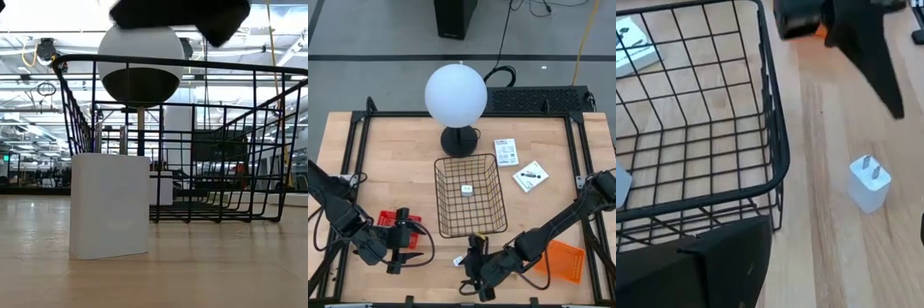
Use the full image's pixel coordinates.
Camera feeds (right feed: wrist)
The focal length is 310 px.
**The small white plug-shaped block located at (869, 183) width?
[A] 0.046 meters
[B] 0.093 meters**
A

